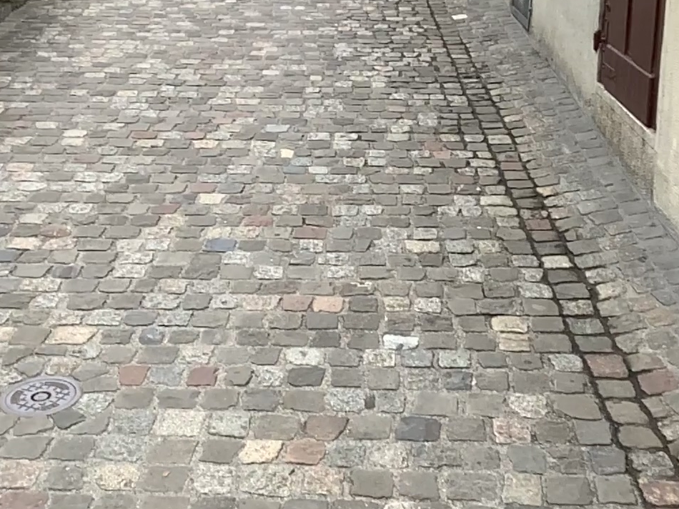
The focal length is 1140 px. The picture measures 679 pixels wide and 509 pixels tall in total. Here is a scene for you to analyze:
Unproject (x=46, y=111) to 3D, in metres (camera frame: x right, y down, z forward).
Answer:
(-1.27, -0.62, 5.01)

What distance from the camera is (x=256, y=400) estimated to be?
9.03 feet

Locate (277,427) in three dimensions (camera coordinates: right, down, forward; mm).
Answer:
(-140, 393, 2642)

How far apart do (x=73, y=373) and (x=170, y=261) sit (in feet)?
2.28

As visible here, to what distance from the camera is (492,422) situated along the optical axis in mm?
2656

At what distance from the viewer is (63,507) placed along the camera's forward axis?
2.38m

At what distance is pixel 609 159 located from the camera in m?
4.26

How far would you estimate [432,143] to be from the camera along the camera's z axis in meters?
4.54

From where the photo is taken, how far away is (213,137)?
183 inches

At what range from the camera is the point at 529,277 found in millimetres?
3376

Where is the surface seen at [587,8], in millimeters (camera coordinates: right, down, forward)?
(1067, -1051, 4787)

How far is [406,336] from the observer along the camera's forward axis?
304 centimetres

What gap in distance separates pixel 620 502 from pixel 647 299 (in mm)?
955

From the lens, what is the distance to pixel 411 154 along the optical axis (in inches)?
174
